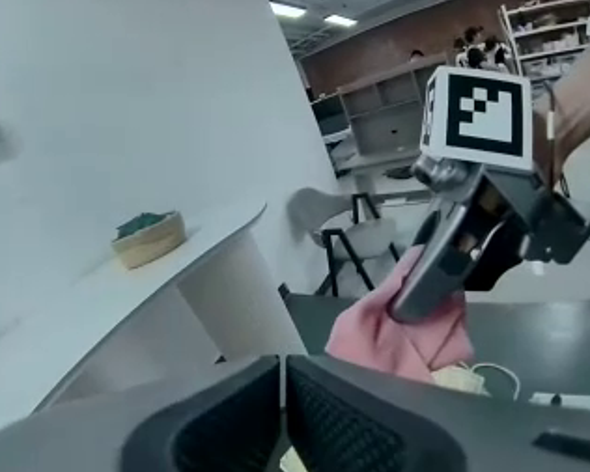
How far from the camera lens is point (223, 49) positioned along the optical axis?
53.97 inches

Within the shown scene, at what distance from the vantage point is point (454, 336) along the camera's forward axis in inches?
8.42

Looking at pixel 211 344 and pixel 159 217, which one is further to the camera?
pixel 211 344

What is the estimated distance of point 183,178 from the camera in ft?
3.87

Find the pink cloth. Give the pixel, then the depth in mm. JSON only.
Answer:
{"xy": [400, 331], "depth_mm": 219}

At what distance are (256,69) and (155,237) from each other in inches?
55.02

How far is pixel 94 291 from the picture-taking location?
66.2 centimetres

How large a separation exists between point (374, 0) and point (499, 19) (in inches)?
87.61

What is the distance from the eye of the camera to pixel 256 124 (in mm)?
1576

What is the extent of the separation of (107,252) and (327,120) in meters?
3.96

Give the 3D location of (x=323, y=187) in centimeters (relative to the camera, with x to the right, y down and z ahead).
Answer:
(22.7, -37.5, 215.2)

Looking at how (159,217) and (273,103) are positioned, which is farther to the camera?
(273,103)

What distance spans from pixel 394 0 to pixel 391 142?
13.099 ft

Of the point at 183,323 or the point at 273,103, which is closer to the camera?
the point at 183,323

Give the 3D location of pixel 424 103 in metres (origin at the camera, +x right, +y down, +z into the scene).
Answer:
(1.002, -0.996, 1.918)

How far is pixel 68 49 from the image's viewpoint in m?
0.74

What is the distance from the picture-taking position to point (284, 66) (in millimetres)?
1834

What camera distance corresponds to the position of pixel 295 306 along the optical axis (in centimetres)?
159.5
